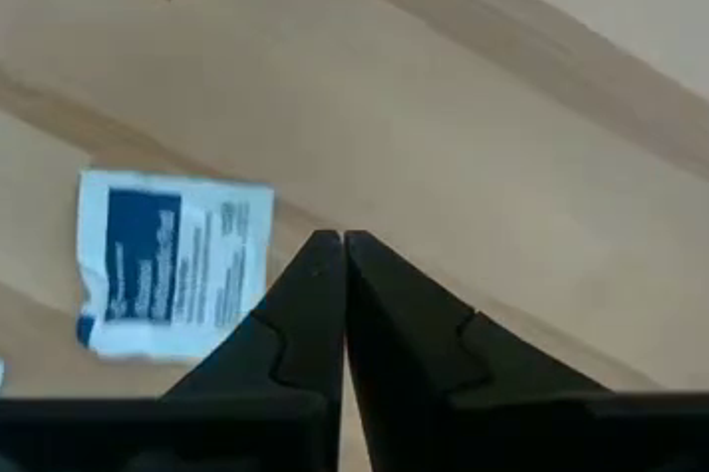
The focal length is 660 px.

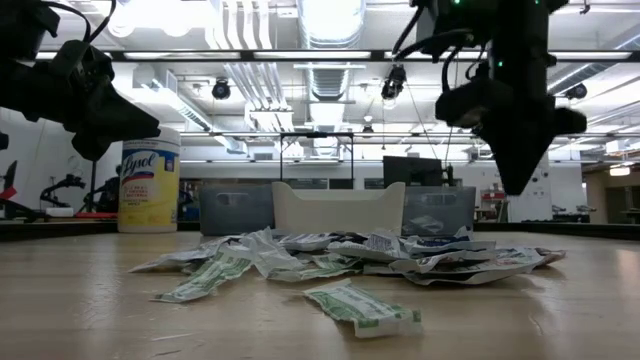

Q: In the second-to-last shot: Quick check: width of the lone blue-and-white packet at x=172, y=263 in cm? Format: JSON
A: {"estimate_cm": 4.9}
